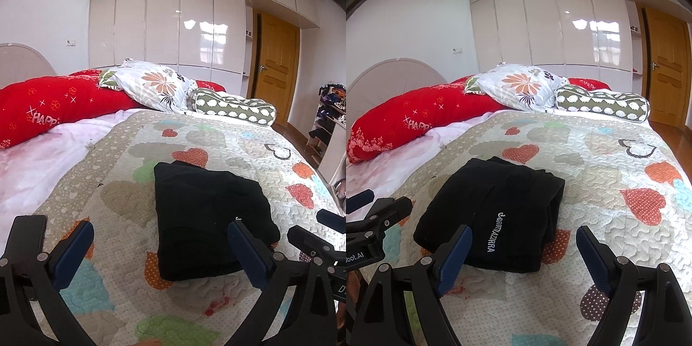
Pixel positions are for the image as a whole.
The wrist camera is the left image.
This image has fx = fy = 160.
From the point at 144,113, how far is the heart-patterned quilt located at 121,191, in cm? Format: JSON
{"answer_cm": 44.1}
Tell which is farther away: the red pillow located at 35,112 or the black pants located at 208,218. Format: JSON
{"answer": "red pillow"}
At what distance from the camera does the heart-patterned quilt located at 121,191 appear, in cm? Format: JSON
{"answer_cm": 29.5}
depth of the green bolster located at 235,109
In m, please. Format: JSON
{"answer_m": 0.663}
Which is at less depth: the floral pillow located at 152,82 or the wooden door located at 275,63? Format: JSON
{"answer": "floral pillow"}
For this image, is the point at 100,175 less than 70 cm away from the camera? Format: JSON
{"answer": true}
